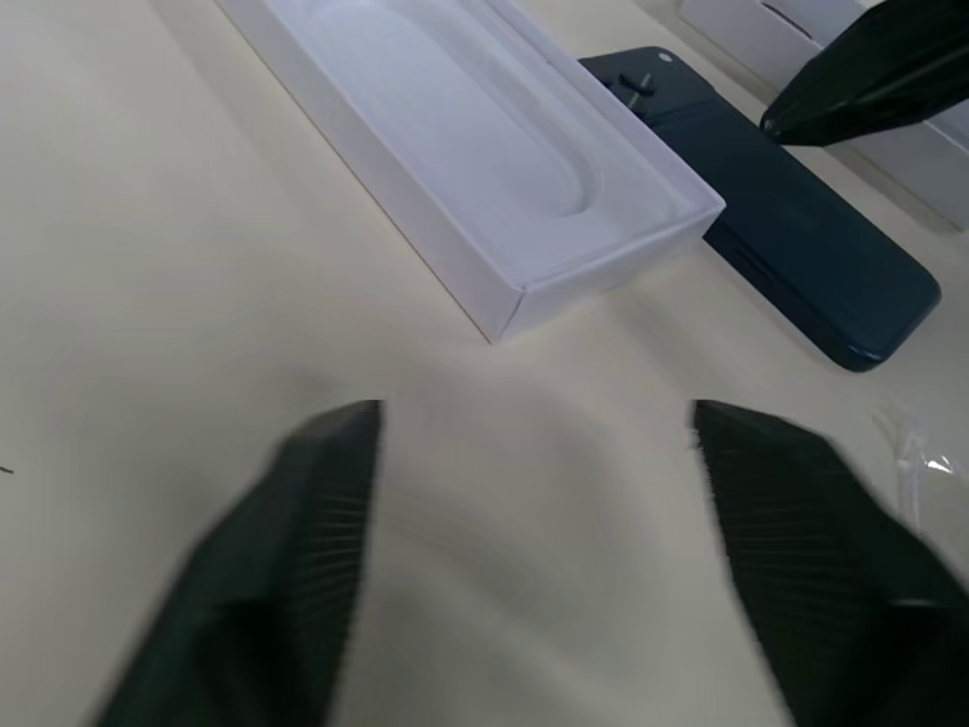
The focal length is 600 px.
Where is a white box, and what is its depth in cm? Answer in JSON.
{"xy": [536, 196], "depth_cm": 18.7}
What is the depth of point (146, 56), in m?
0.174
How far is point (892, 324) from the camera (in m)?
0.199
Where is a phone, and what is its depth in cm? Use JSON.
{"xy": [856, 294], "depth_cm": 20.2}
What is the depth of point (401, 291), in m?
0.157
